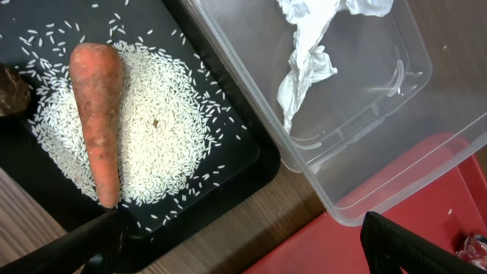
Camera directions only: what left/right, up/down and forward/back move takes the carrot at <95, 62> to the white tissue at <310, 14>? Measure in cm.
Right 16.6 centimetres, up 4.5 centimetres, forward 1.9 centimetres.
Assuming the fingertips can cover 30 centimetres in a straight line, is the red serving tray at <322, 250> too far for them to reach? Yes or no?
No.
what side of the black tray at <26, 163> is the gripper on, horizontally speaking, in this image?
Right.
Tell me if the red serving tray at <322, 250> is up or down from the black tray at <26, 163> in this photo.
Down.
